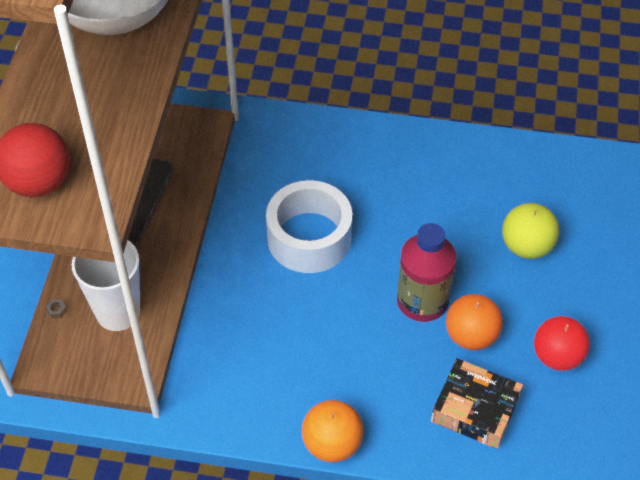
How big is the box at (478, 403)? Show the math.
Actual size: about 7.7 cm
Edges: (442, 388), (510, 416)
Size in pixels = sqrt((510 - 442)^2 + (416 - 388)^2) = 74 px
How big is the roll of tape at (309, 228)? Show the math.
Actual size: about 11.0 cm
Edges: (309, 181), (309, 272)
Size in pixels = 272 - 181 = 91 px
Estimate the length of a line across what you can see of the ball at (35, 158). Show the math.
Actual size: about 6.4 cm
Edges: (35, 123), (35, 196)
Size in pixels = 196 - 123 = 73 px
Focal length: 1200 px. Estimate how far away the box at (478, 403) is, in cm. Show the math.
Depth = focal length * actual size / size in pixels = 1200 * 7.7 / 74 = 124.9 cm
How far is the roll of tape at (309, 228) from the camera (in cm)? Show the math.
Depth = focal length * actual size / size in pixels = 1200 * 11.0 / 91 = 145.1 cm
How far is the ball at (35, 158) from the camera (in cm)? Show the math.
Depth = focal length * actual size / size in pixels = 1200 * 6.4 / 73 = 105.2 cm
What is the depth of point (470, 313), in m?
1.321
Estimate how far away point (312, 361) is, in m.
1.351
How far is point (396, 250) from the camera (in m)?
1.439
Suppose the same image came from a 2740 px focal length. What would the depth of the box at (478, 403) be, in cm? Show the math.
Depth = focal length * actual size / size in pixels = 2740 * 7.7 / 74 = 285.1 cm
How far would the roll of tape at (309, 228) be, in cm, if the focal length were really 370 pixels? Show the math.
Depth = focal length * actual size / size in pixels = 370 * 11.0 / 91 = 44.7 cm
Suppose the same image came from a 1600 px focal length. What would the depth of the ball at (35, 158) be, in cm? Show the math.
Depth = focal length * actual size / size in pixels = 1600 * 6.4 / 73 = 140.3 cm
